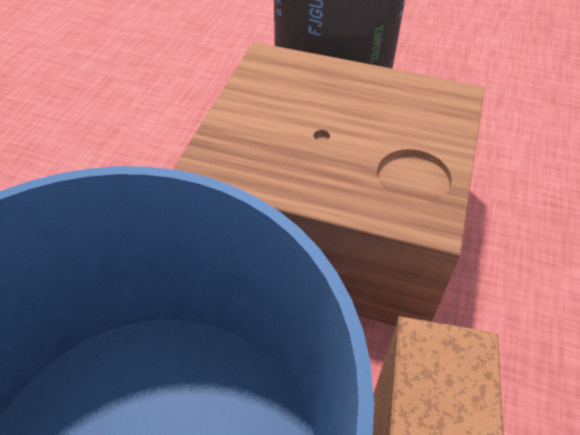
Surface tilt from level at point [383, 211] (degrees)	0 degrees
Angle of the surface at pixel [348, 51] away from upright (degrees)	0 degrees
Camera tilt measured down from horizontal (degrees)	51 degrees
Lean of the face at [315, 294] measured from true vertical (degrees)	2 degrees
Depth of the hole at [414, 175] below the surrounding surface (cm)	0.4 centimeters
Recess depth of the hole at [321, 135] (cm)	0.3 centimeters
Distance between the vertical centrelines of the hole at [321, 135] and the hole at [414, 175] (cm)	4.3 centimeters
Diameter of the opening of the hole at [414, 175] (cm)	3.0 centimeters
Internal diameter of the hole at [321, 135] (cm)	0.7 centimeters
